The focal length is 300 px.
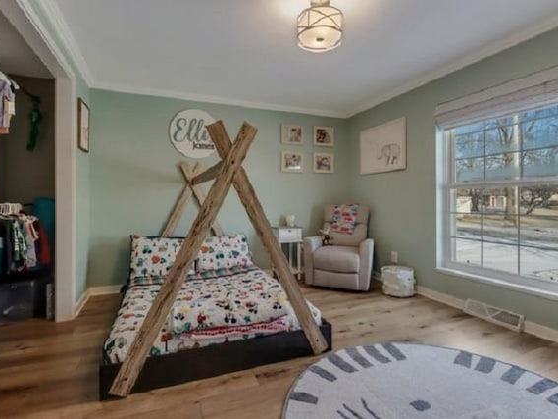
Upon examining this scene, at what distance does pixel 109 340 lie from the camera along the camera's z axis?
1707mm

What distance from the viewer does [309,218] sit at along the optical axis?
4275mm

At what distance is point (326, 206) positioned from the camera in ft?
14.1

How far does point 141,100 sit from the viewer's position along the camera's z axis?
11.2 feet

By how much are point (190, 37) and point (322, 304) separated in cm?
262

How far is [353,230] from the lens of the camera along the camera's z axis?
3.97m

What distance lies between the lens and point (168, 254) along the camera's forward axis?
310 centimetres

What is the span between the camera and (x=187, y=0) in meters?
1.89

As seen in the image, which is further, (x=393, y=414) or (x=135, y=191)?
(x=135, y=191)

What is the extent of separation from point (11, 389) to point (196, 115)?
293 centimetres

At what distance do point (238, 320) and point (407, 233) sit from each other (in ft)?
7.89

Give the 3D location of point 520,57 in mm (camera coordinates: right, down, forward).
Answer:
(1903, -1200, 2415)

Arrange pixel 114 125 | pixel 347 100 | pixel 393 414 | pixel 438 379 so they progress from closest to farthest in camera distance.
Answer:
pixel 393 414 < pixel 438 379 < pixel 114 125 < pixel 347 100

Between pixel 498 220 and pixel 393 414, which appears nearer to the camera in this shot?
pixel 393 414

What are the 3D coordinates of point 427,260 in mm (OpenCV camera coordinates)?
(1585, 546, 3267)

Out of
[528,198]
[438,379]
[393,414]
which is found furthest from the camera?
[528,198]

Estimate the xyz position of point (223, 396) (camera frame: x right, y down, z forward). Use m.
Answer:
(-0.30, 0.99, 1.59)

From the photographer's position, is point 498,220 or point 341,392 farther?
point 498,220

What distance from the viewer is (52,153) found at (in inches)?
117

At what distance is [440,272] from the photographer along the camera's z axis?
10.2 feet

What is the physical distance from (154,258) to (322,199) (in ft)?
7.80

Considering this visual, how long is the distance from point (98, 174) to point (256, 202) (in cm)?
234

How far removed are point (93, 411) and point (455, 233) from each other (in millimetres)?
3275
